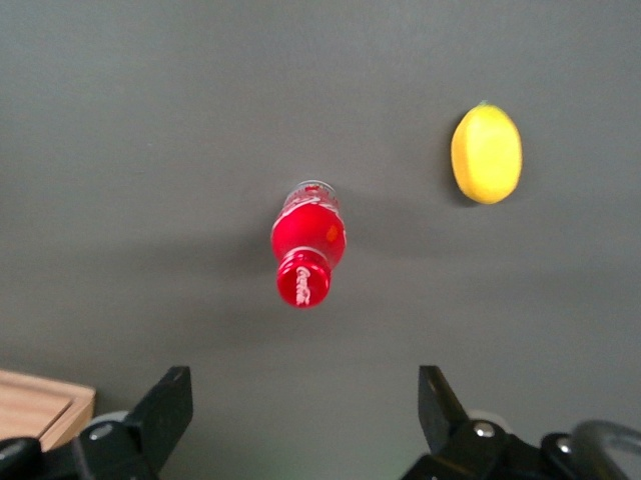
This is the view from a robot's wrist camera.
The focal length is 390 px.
Question: Determine the left-right offset of the small yellow oval lemon from the fingertips.
Answer: Right: 0.141 metres

Question: the depth at the small yellow oval lemon?
Answer: Approximately 0.314 metres

Question: From the tips of the fingers, how far forward along the approach axis is the bottle?
Answer: Approximately 0.070 metres

